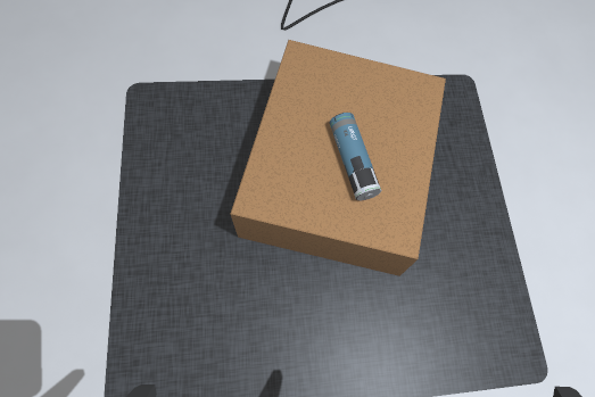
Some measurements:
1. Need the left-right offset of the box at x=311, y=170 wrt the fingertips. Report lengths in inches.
Left by 1.3 in
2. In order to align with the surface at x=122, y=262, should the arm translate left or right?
Left
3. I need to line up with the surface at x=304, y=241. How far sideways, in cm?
Left by 3.8 cm
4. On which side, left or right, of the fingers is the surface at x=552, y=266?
Right
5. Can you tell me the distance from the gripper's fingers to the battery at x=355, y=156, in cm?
About 25.0 cm
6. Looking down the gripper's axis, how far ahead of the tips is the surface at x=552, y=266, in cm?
About 29.2 cm
